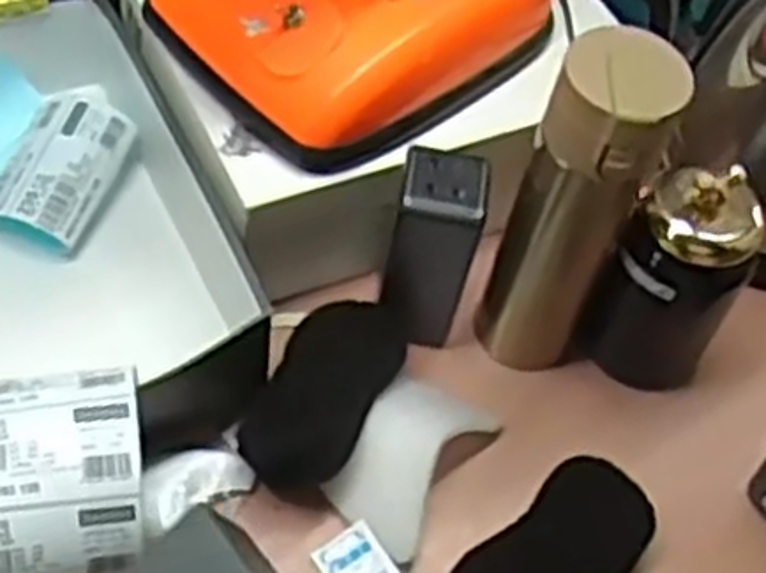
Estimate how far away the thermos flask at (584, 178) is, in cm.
66.8
